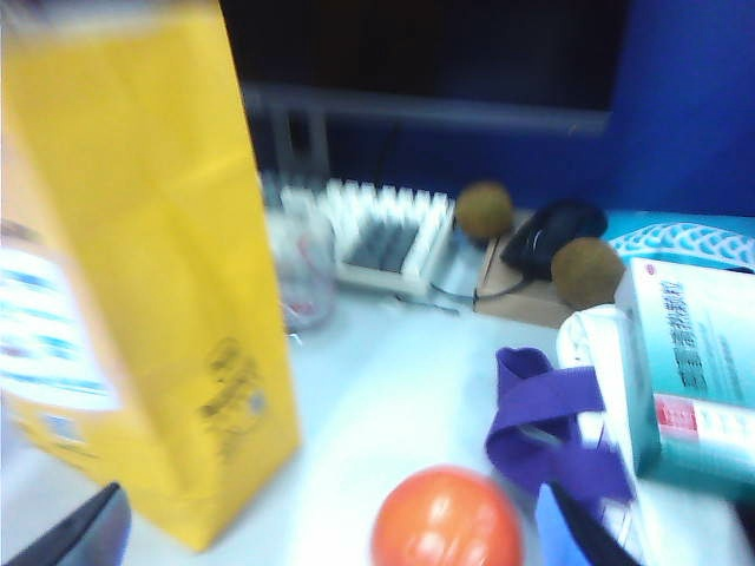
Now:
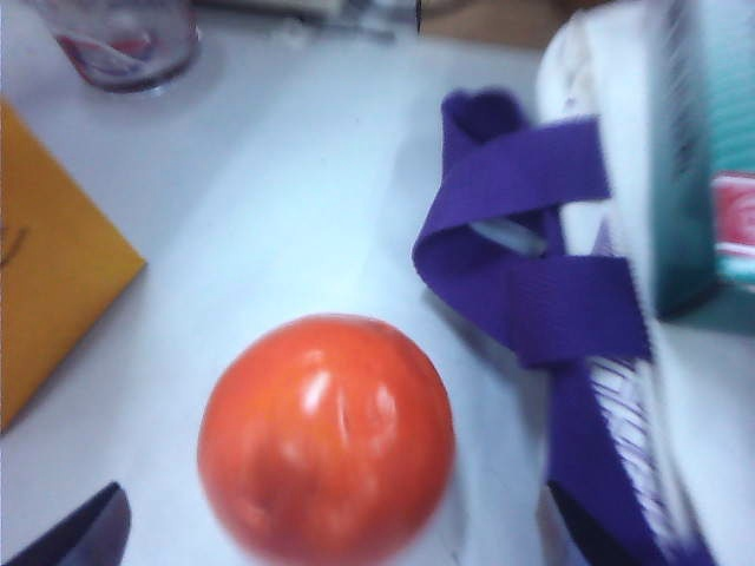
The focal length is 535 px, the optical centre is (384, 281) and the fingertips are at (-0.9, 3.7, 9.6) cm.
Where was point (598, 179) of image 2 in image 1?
[598, 401]
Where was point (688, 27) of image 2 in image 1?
[636, 323]
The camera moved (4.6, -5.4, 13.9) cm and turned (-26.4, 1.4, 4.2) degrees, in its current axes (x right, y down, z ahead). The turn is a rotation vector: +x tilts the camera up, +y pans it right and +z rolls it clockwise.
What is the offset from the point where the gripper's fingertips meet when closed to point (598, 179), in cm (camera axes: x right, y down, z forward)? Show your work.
Same point in image 1: (598, 401)
Lens distortion: small
With the camera's turn undone = (598, 401) rotated by (26.4, -1.4, -4.2) degrees = (584, 134)
Parallax in y = 134 - 179 = -45 px
Pixels from centre = 134 - 281 = -147 px
Depth = (focal length × move down - pixels from centre × move ahead) / parallax = (535 × (-5.4) - (-147) × 13.9) / (-45) = (-2889 - (-2043.3)) / (-45) = -845.7 / (-45) = 18.8 cm
Right of the camera = (x - centre x) × depth / focal length = (598 - 384) × 18.8 / 535 = 7.5 cm
Down from the camera = (y - centre y) × depth / focal length = (179 - 281) × 18.8 / 535 = -3.6 cm
From the fingertips = (right, down, depth) - fingertips = (7.5, -3.6, 18.8) - (-0.9, 3.7, 9.6) = (8.4, -7.3, 9.2) cm
Would the fingertips close on that exact spot? no
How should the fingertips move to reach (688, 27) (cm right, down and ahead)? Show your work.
Same point in image 1: (636, 323)
Lens distortion: small
With the camera's turn undone = (636, 323) rotated by (26.4, -1.4, -4.2) degrees = (633, 47)
Parallax in x = 633 - 688 = -55 px
Pixels from centre = 633 - 384 = 249 px
Depth = (focal length × move right - pixels from centre × move ahead) / parallax = (535 × 4.6 - 249 × 13.9) / (-55) = (2461 - 3461.1) / (-55) = -1000.1 / (-55) = 18.2 cm
Right of the camera = (x - centre x) × depth / focal length = (688 - 384) × 18.2 / 535 = 10.3 cm
Down from the camera = (y - centre y) × depth / focal length = (27 - 281) × 18.2 / 535 = -8.6 cm
From the fingertips = (right, down, depth) - fingertips = (10.3, -8.6, 18.2) - (-0.9, 3.7, 9.6) = (11.2, -12.3, 8.6) cm
Would the fingertips close on that exact spot? no
